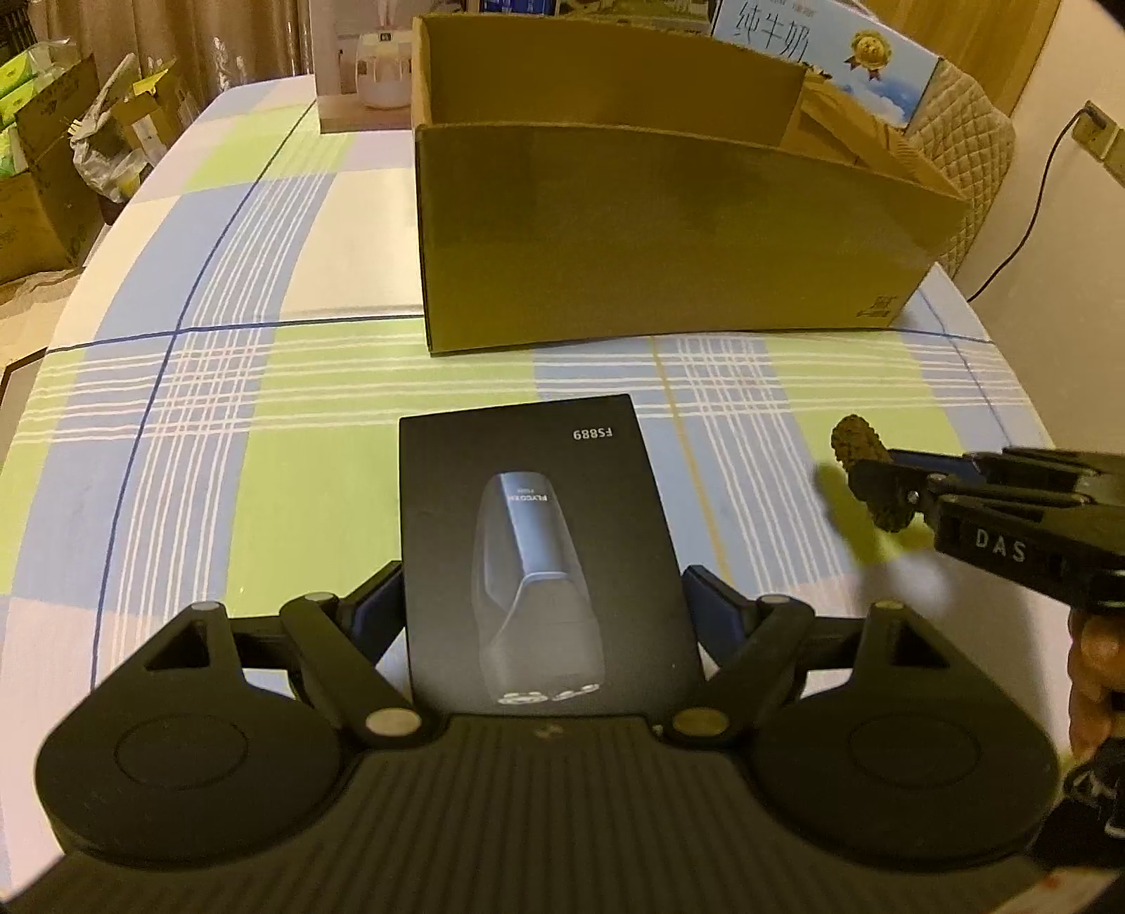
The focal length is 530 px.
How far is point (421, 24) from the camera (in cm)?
25.3
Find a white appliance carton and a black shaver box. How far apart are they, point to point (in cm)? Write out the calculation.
White appliance carton: at (362, 63), depth ~ 33.8 cm
Black shaver box: at (534, 533), depth ~ 14.3 cm
Difference in the image plane ~ 38.2 cm
Depth difference = 33.8 - 14.3 = 19.5 cm
Straight-line distance = sqrt(difference in the image plane**2 + depth difference**2) = sqrt(38.2**2 + 19.5**2) = 42.9 cm
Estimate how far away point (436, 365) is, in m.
0.265
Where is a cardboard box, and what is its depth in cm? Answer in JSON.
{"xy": [669, 233], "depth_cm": 22.4}
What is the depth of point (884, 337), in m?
0.332
